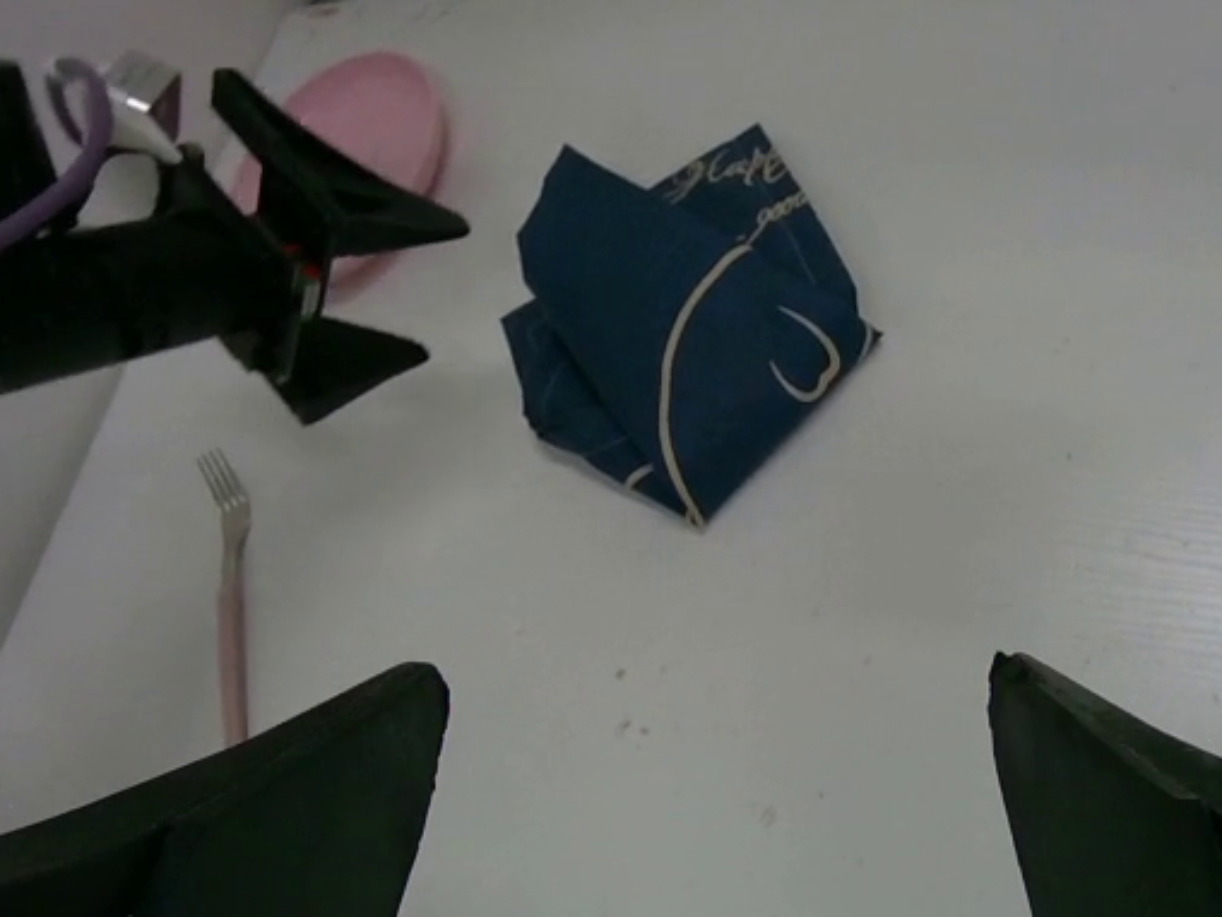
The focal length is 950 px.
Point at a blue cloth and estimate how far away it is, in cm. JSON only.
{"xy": [691, 321], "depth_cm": 47.2}
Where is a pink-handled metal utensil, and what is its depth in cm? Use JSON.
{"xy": [217, 470], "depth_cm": 66.0}
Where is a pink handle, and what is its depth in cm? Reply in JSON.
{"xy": [232, 602], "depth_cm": 61.0}
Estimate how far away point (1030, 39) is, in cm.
50.6
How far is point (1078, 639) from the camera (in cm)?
40.2
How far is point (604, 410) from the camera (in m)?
0.504
